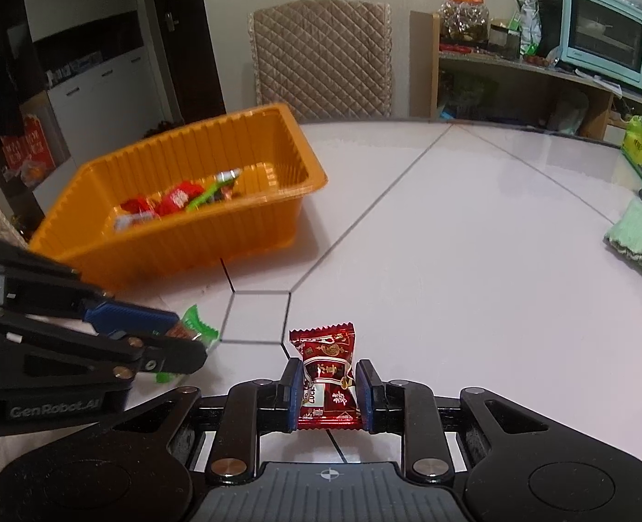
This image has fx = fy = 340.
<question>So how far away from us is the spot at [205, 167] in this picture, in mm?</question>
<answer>approximately 390 mm</answer>
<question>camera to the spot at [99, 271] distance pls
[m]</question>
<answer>approximately 0.249 m</answer>
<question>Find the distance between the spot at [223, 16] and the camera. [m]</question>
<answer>approximately 1.025 m</answer>
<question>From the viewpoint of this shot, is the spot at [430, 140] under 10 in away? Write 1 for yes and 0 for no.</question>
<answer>0</answer>
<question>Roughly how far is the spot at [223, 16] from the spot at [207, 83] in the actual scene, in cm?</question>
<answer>approximately 185.0 cm</answer>
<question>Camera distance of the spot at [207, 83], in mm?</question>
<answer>approximately 2638 mm</answer>
